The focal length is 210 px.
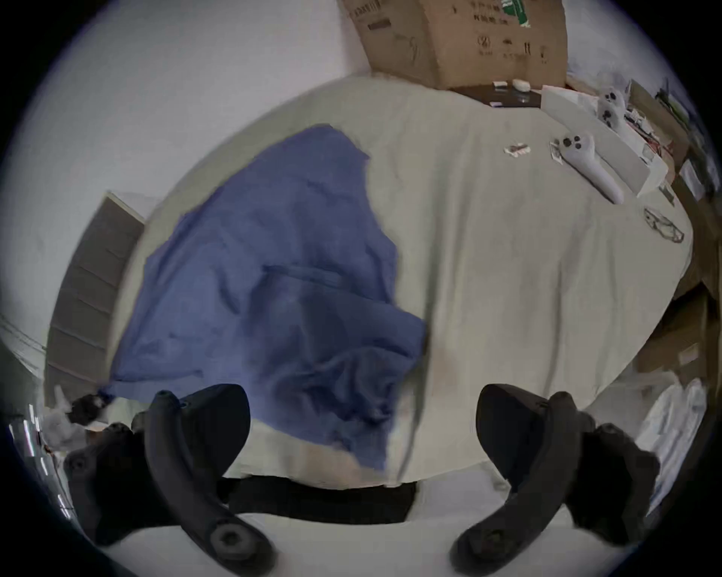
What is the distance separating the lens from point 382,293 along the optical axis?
0.572ft

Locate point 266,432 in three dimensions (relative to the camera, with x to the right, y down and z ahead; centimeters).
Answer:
(-8.5, 12.9, 15.1)

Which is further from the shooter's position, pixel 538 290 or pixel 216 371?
pixel 216 371

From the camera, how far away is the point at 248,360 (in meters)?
0.180

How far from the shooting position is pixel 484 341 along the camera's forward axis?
0.137 m

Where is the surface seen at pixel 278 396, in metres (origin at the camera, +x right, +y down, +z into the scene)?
(-0.071, 0.092, 0.160)

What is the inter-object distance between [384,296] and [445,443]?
4.87 inches

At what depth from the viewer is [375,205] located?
0.213m

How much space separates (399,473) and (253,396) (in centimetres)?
14.1

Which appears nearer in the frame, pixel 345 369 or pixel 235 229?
pixel 345 369

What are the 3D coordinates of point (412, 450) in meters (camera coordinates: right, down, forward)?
(0.037, 0.115, 0.121)

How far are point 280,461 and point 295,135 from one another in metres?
0.531

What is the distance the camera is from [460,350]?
14.0 centimetres

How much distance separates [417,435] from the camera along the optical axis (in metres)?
0.125

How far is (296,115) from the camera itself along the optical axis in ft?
1.412

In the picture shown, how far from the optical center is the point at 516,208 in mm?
166

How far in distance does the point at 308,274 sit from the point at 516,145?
322 millimetres

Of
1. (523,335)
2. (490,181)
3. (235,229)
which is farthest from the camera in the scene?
(235,229)

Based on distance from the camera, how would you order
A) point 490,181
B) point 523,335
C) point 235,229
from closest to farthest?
point 523,335, point 490,181, point 235,229

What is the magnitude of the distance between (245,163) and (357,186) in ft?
1.107

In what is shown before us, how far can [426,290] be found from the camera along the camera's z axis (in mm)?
163

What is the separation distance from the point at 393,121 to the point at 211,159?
0.676 m

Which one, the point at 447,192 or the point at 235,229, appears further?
the point at 235,229
